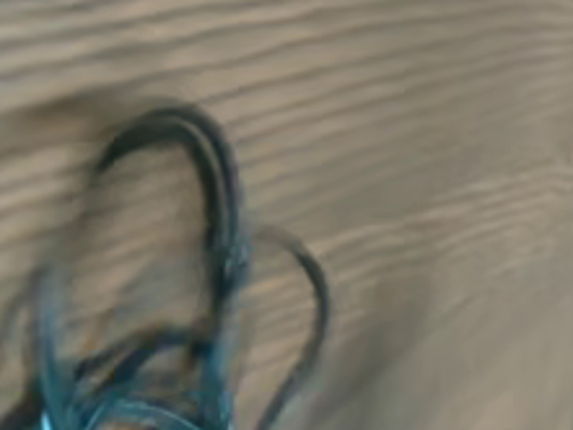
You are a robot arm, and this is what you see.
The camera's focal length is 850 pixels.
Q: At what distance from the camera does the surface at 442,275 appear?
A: Approx. 17.7 inches.
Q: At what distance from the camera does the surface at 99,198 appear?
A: Approx. 8.7 inches.
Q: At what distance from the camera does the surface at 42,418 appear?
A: Approx. 8.4 inches.
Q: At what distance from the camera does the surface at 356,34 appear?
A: Approx. 12.7 inches.
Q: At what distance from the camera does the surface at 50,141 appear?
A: Approx. 7.9 inches.
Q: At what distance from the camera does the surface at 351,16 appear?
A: Approx. 12.4 inches.
